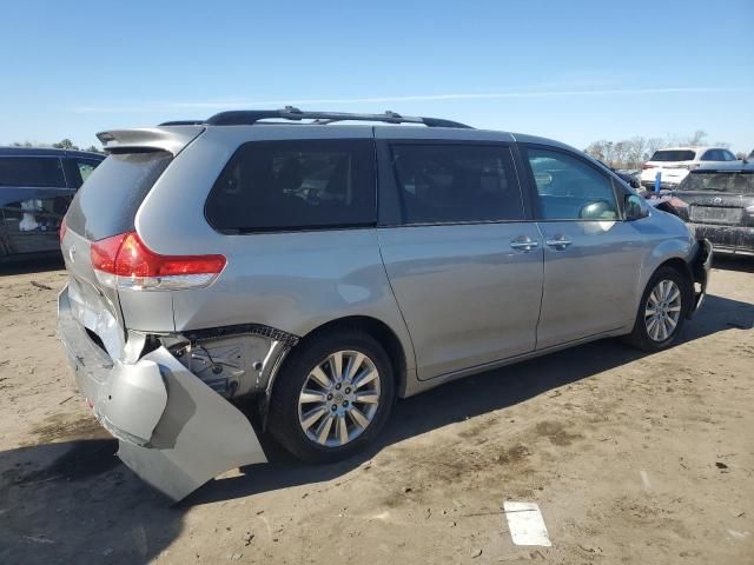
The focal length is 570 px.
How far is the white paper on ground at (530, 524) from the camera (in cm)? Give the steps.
Edges: (504, 502), (551, 546)
Actual span ≈ 30.5 cm
Span in the image = √((551 − 504)² + (546 − 502)²) = 64 px
Depth = focal length × actual span ÷ span in the image = 570 × 30.5 ÷ 64 = 271.6 cm
